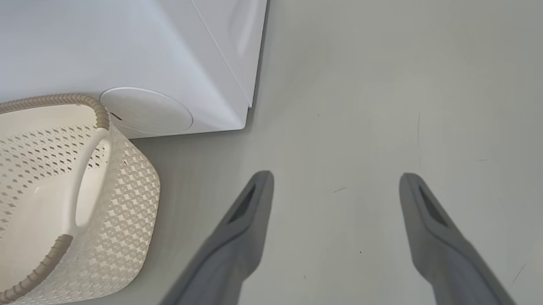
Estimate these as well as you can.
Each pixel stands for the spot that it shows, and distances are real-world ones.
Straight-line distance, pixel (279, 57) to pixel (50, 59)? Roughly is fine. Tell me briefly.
Estimated: 28 centimetres.

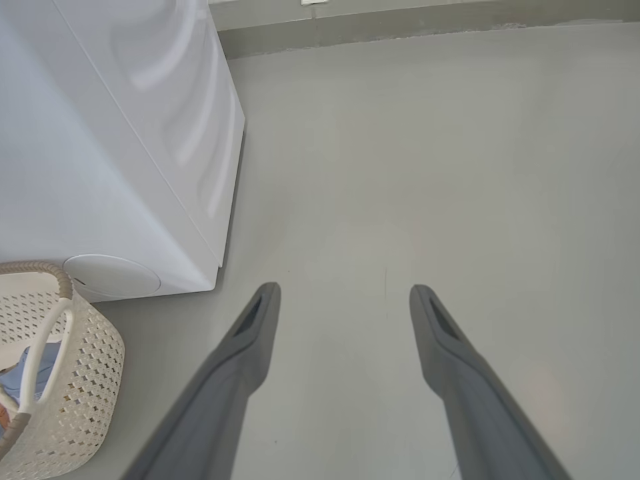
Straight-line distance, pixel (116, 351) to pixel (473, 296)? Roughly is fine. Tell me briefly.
Estimated: 43 centimetres.

